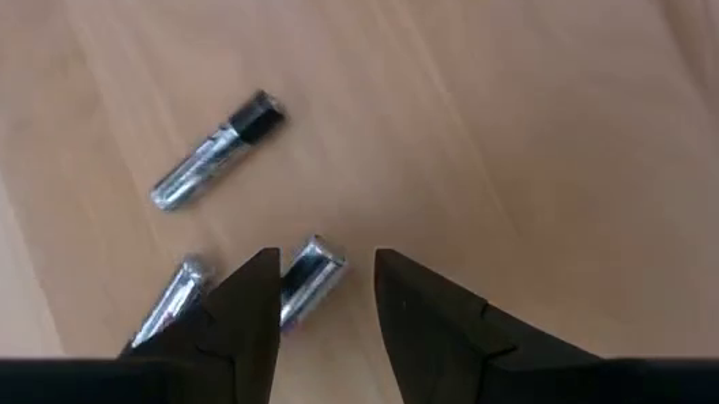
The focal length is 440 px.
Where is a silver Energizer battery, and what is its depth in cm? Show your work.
Location: (259, 116)
Edge pixels: (158, 205), (276, 101)
Size in the image = sqrt((276 - 158)^2 + (205 - 101)^2) = 157 px
Actual size ≈ 4.4 cm
Distance = focal length * actual size / size in the image = 440 * 4.4 / 157 = 12.3 cm
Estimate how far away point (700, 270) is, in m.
0.096
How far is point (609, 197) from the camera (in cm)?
10.1
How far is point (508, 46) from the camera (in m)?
0.106
